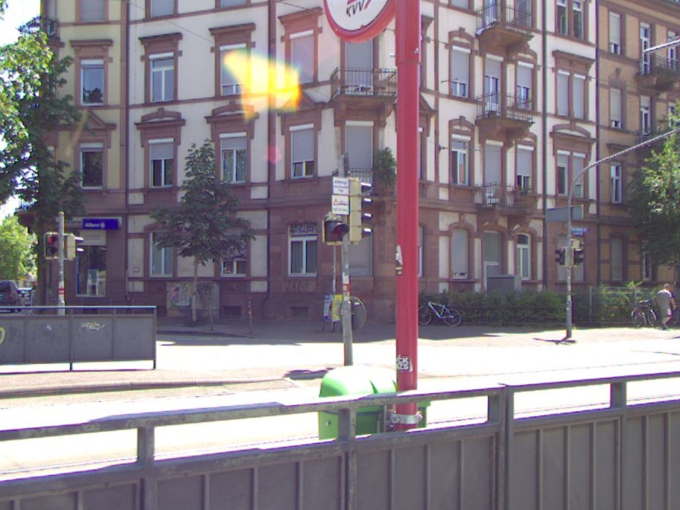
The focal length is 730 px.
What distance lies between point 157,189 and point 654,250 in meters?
22.0

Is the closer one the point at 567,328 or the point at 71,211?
the point at 567,328

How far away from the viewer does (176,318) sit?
26905 mm

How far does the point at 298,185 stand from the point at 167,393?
19998 mm

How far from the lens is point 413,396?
31.4 feet

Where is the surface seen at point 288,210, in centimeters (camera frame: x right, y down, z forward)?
(-211, -171, 2935)

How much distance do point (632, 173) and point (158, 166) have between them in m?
20.9

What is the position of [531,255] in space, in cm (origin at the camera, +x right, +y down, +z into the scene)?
(848, 5, 3468)

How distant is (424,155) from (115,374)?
22234 millimetres

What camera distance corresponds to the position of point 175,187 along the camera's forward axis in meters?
30.8

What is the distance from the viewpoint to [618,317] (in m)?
30.7

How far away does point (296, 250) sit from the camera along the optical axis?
29.8 meters

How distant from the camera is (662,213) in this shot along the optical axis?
34.8 meters

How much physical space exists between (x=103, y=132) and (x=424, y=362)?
22330 millimetres

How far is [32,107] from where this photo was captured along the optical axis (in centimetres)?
2841

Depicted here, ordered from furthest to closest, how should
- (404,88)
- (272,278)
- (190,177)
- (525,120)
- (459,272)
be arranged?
(525,120)
(459,272)
(272,278)
(190,177)
(404,88)

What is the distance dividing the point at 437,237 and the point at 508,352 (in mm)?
15277

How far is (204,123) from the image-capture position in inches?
1207

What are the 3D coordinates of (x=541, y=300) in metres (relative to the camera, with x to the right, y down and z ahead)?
(7.53, 1.66, 29.17)

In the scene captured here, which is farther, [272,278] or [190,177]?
[272,278]

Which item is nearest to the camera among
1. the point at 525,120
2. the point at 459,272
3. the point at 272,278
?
the point at 272,278

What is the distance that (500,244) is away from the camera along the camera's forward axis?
33.5 metres

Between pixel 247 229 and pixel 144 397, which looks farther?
pixel 247 229
